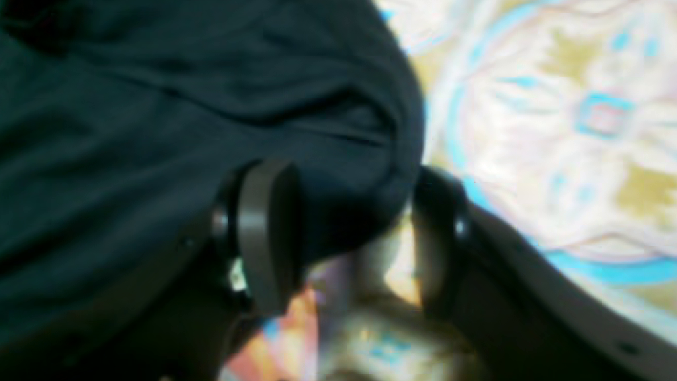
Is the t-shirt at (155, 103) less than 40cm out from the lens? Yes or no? Yes
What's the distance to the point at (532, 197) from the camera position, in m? The point at (532, 197) lies at roughly 0.105m from the camera.
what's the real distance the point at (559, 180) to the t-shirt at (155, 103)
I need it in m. The 3D distance between the point at (559, 180) and the t-shirt at (155, 103) comes to 0.151m.
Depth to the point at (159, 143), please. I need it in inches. The point at (159, 143) has a depth from the camera of 5.8in.
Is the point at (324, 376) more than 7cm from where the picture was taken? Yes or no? Yes
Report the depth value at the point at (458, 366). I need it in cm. The point at (458, 366) is at a depth of 10.5cm.
